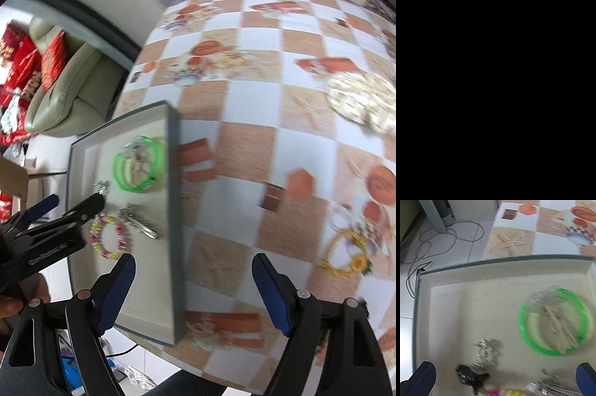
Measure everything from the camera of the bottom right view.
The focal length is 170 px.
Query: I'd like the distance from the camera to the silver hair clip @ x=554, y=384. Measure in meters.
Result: 0.151 meters
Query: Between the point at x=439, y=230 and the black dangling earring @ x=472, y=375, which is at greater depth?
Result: the point at x=439, y=230
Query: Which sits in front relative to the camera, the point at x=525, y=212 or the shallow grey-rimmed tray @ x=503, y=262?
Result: the shallow grey-rimmed tray @ x=503, y=262
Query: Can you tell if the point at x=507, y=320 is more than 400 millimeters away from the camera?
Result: no
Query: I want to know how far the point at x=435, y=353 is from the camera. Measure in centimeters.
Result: 17.9 centimeters
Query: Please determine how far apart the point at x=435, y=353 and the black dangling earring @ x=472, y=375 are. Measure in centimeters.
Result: 5.5 centimeters
